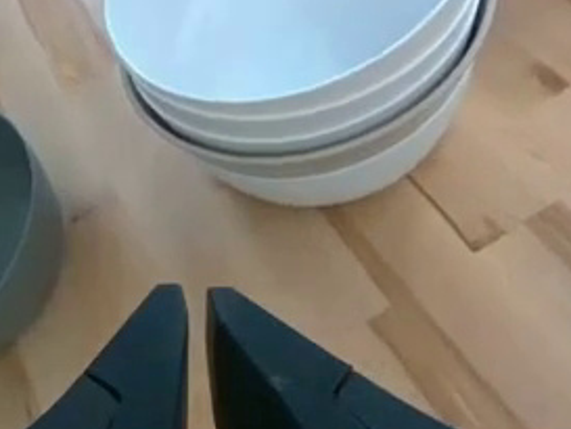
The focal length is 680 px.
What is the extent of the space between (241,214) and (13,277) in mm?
123

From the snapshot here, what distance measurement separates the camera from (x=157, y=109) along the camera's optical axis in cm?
29.5

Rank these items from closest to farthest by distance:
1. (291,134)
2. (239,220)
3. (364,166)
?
(291,134) → (364,166) → (239,220)

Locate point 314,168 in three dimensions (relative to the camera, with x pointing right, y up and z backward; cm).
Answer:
(1.1, 2.0, -29.5)

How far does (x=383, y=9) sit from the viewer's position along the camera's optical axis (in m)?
0.318

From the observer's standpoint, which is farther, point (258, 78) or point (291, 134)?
point (258, 78)

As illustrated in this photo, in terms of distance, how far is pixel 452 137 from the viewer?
360 mm

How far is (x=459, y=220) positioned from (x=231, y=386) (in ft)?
0.861

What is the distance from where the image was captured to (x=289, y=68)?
337 millimetres

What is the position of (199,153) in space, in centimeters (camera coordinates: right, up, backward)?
(-3.8, 2.7, -29.8)

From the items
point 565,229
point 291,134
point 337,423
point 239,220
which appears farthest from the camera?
point 239,220

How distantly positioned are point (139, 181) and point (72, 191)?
0.045m

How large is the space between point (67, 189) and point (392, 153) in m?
0.203

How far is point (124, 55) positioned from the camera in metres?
0.282

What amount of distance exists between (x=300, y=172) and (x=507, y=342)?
113 mm

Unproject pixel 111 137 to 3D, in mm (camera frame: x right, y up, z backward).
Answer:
(-108, 48, -411)

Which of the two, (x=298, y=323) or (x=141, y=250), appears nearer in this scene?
(x=298, y=323)

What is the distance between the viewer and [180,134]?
296 millimetres

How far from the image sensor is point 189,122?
0.926ft

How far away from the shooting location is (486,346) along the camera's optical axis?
1.025 feet

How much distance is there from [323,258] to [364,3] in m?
0.122

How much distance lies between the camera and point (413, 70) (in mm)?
267
